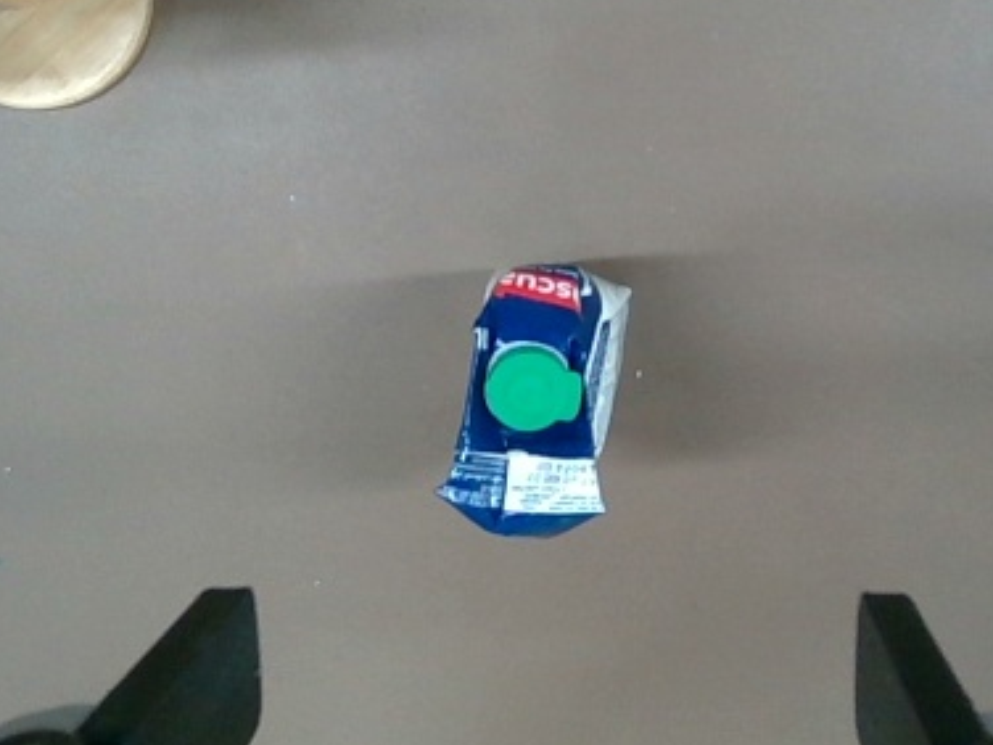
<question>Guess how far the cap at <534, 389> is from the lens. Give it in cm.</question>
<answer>Approximately 38.5 centimetres.</answer>
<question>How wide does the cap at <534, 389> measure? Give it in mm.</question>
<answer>Something like 37 millimetres.</answer>
